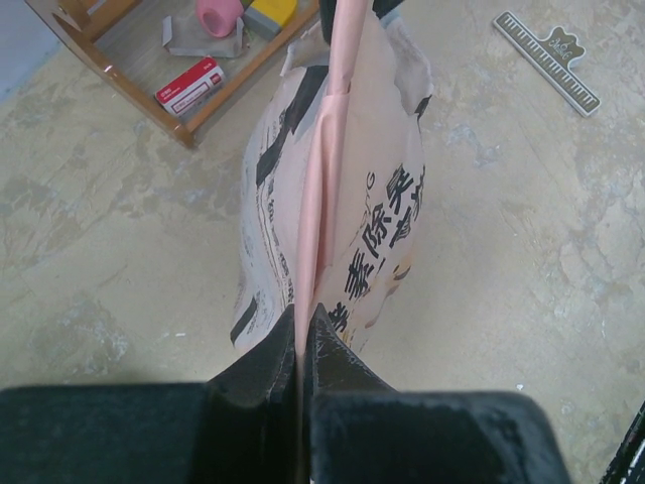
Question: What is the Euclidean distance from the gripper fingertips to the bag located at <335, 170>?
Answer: 5.6cm.

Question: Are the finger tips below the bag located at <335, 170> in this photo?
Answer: Yes.

